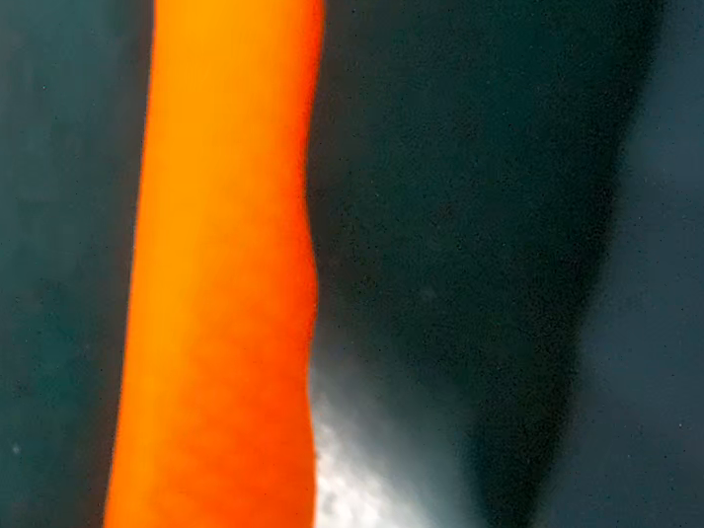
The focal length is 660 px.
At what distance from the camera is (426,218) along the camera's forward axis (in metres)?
0.092

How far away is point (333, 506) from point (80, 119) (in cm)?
6.2

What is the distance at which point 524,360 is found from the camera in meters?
0.103

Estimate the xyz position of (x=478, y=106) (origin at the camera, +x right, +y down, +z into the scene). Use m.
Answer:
(0.014, -0.018, 0.090)

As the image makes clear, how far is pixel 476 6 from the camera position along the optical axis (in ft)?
0.284

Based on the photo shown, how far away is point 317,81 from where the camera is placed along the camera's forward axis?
7.9 cm

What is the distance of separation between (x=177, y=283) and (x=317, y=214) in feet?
0.072

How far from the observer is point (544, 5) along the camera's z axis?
0.089m

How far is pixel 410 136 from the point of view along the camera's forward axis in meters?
0.088

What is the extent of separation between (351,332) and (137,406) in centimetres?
3.1

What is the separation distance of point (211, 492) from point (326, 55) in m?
0.050

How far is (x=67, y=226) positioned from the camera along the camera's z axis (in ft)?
0.249

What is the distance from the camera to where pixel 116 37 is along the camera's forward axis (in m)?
0.072

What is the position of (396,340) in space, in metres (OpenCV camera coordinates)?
(0.005, 0.010, 0.096)

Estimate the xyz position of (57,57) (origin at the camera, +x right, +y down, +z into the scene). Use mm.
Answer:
(-33, -23, 70)

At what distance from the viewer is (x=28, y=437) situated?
3.19 inches

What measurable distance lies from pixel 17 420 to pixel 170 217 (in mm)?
35
